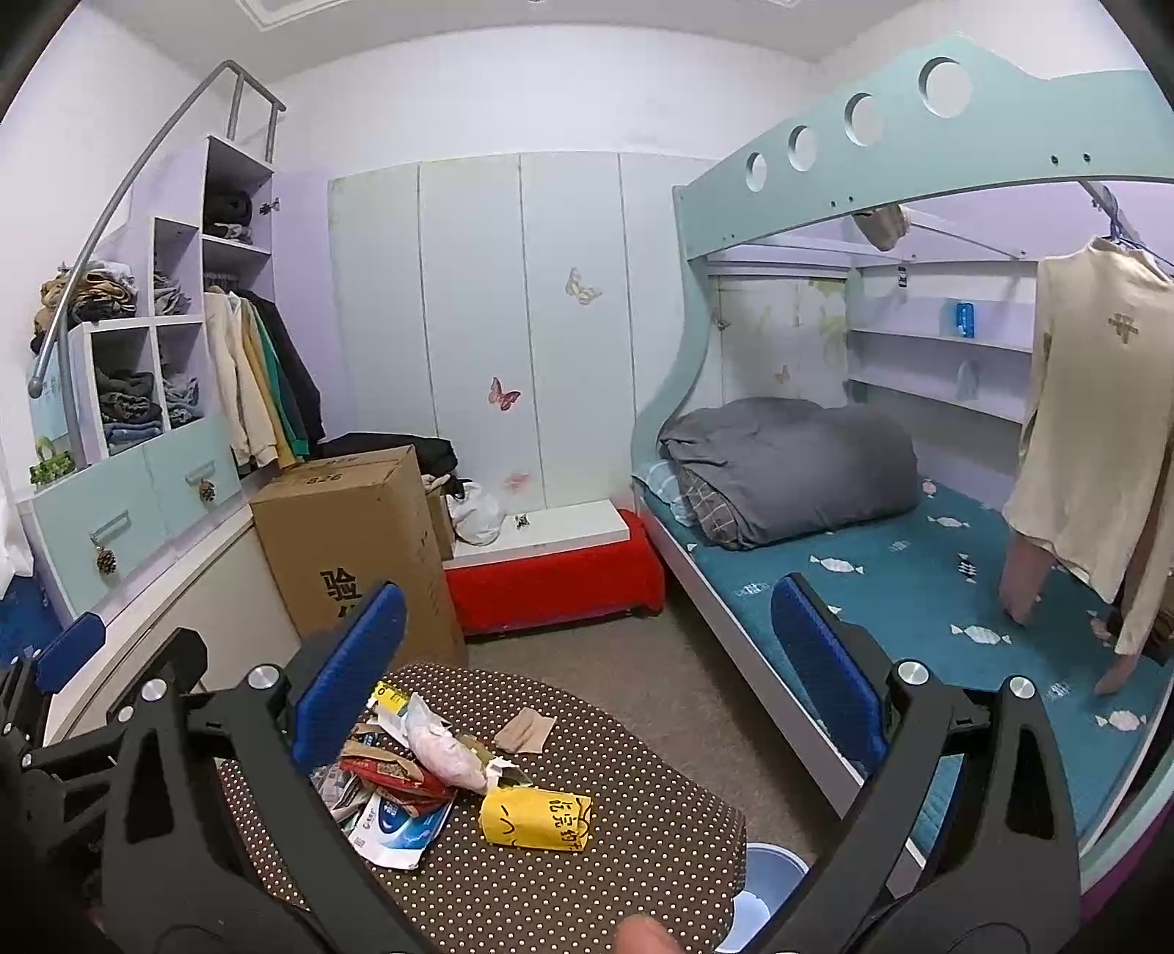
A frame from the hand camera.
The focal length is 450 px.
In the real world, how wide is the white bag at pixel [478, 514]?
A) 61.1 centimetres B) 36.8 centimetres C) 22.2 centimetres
C) 22.2 centimetres
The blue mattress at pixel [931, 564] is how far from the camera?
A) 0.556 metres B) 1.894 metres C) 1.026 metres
C) 1.026 metres
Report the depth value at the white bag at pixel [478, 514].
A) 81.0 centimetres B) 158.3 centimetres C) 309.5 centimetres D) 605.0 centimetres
B) 158.3 centimetres
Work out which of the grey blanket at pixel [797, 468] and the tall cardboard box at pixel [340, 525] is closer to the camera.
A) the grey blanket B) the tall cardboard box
B) the tall cardboard box
